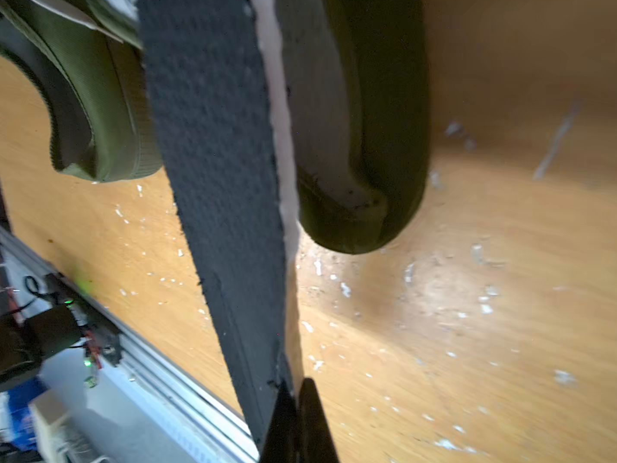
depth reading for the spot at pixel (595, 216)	14 cm
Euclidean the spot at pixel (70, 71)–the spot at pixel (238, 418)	33 cm
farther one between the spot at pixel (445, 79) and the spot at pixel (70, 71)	the spot at pixel (70, 71)
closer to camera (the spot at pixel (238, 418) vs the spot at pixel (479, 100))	the spot at pixel (479, 100)
